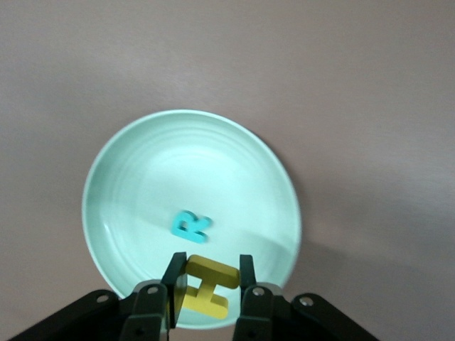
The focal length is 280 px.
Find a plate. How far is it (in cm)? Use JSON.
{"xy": [174, 163], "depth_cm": 26.0}
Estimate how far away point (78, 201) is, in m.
0.29
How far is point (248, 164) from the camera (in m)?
0.24
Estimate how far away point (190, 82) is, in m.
0.25
